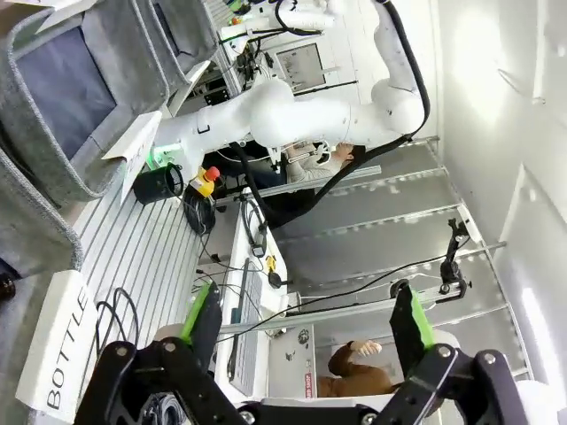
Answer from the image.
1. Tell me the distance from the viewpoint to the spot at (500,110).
Close to 2.04 m.
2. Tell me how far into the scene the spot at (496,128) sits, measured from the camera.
2.18 m or so.
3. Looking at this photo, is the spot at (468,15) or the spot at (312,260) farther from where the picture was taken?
Farther: the spot at (312,260)
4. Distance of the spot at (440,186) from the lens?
3.23 m, roughly.
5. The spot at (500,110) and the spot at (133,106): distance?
2.60 m or so.
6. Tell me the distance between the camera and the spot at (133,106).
I'd say 0.50 m.
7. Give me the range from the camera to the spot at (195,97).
Looks like 1.81 m.
